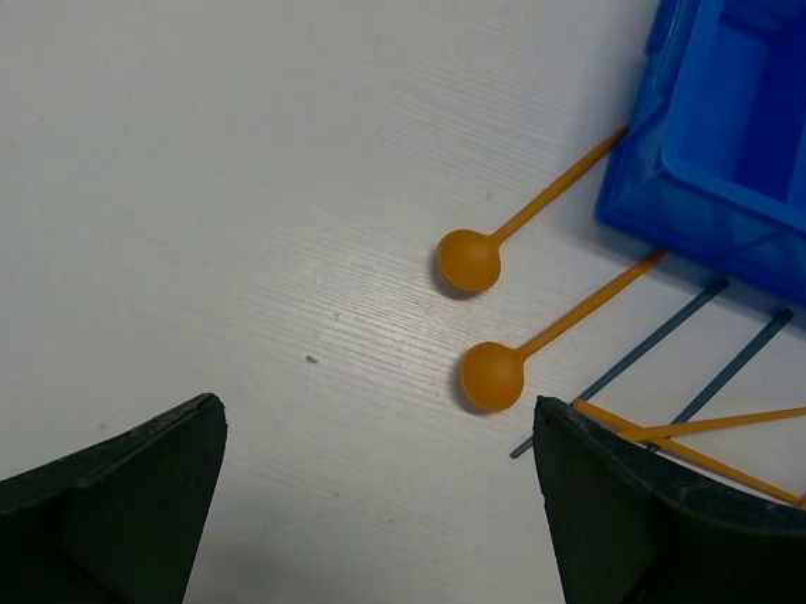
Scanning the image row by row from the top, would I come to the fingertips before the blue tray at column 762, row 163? no
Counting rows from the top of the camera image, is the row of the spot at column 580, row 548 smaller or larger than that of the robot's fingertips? larger
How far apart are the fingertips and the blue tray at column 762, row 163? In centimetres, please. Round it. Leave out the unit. 35
